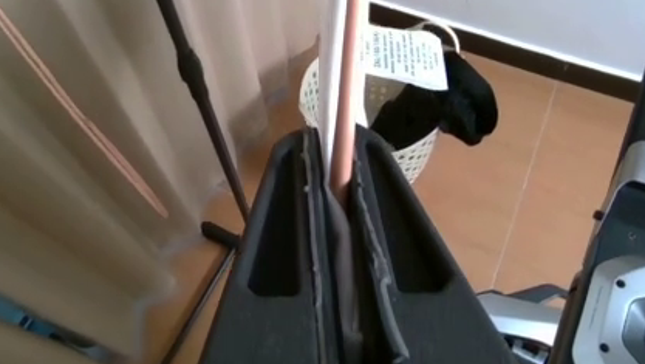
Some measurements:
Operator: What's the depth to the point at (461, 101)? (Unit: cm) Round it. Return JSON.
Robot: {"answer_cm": 126}
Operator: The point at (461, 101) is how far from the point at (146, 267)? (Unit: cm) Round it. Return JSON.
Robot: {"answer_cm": 88}
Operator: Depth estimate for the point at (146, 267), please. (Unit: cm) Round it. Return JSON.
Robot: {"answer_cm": 123}
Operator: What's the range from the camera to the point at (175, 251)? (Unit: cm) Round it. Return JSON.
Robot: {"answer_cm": 144}
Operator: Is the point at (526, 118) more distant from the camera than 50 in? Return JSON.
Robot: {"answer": true}
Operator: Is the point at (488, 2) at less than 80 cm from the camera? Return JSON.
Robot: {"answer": false}
